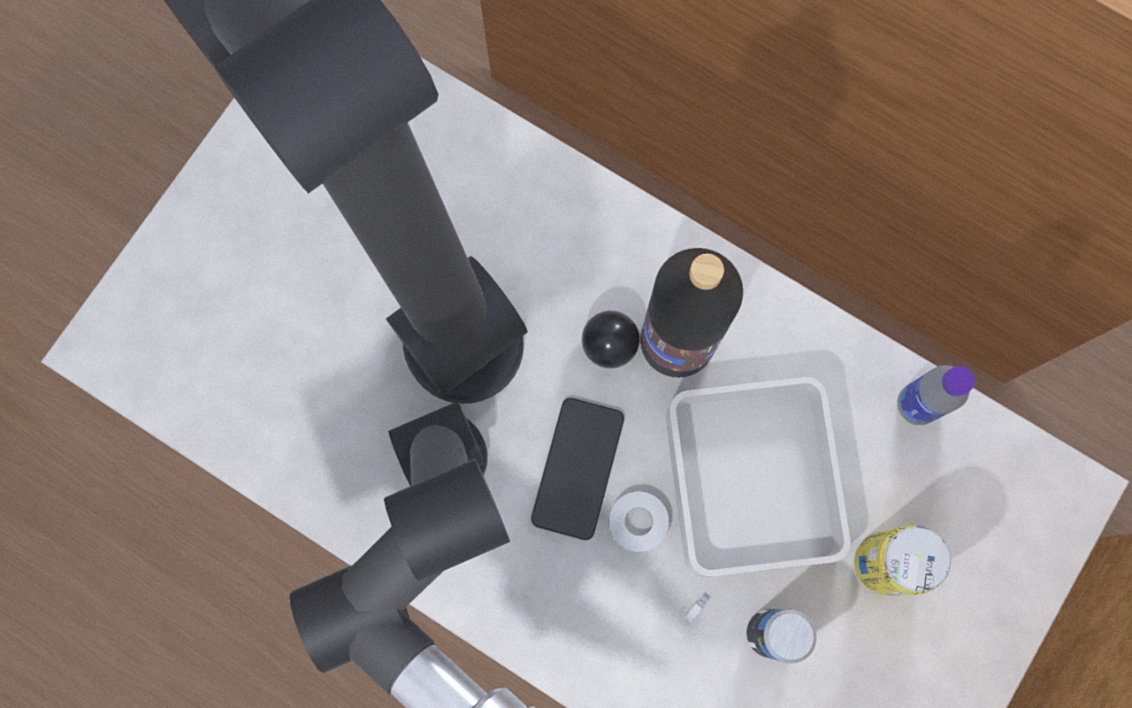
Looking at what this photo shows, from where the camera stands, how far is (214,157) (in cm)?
147.8

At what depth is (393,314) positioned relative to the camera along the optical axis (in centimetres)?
130.2

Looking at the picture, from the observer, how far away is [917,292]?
2.165 m

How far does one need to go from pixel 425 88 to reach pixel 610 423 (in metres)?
0.636

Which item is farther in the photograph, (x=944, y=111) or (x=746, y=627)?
(x=944, y=111)

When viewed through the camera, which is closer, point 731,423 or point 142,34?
point 731,423

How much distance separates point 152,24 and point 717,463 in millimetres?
1661

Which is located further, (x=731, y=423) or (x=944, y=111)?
(x=944, y=111)

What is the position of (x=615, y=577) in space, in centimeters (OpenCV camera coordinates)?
(5.5, 25.1, 137.8)

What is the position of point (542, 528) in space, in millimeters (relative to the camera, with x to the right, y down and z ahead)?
(-26, 197, 1382)

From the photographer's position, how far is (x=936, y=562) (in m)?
1.241

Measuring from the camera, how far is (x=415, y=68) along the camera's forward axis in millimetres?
827

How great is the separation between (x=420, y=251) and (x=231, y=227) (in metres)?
0.497

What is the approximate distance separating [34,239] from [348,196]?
66.14 inches

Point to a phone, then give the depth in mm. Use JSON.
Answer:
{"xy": [577, 469], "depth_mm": 1394}

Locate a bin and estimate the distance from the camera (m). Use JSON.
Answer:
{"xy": [756, 477], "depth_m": 1.397}

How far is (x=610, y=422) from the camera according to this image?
140.4 cm

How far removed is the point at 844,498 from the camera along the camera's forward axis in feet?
4.576

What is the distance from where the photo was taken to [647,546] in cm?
136.6
